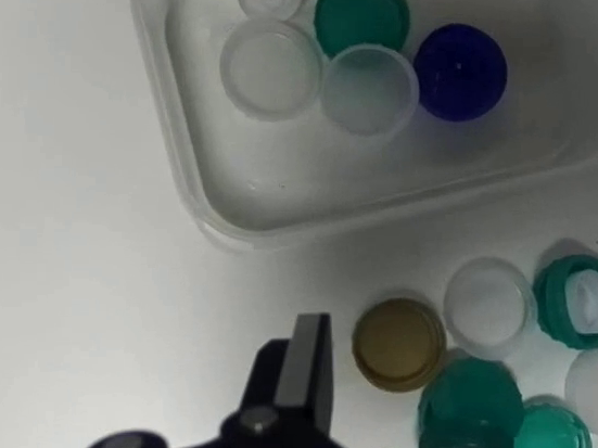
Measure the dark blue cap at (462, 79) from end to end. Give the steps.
Actual size: about 4.1 cm
Opposite edges: (453, 24), (469, 120)
Size in the image = sqrt((469 - 453)^2 + (120 - 24)^2) = 97 px
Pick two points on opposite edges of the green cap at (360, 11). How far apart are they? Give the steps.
Actual size: about 4.0 cm
Opposite edges: (314, 16), (408, 7)
Size in the image = sqrt((408 - 314)^2 + (16 - 7)^2) = 94 px
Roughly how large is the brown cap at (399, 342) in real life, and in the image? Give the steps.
Actual size: about 4.0 cm
Opposite edges: (399, 298), (399, 392)
Size in the image = 392 - 298 = 94 px
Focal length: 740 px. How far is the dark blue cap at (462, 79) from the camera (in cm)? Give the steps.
Distance = focal length * actual size / size in the image = 740 * 4.1 / 97 = 31.3 cm
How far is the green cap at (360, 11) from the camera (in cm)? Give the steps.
Distance = focal length * actual size / size in the image = 740 * 4.0 / 94 = 31.5 cm
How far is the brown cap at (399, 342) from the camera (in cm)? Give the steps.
Distance = focal length * actual size / size in the image = 740 * 4.0 / 94 = 31.5 cm
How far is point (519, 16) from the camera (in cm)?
33.5
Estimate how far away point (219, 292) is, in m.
0.309
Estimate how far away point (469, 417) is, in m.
0.299
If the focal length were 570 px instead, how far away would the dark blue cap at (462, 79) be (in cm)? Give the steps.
Distance = focal length * actual size / size in the image = 570 * 4.1 / 97 = 24.1 cm
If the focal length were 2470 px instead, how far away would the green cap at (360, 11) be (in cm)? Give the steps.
Distance = focal length * actual size / size in the image = 2470 * 4.0 / 94 = 105.1 cm
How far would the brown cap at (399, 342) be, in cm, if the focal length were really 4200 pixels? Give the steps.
Distance = focal length * actual size / size in the image = 4200 * 4.0 / 94 = 178.7 cm
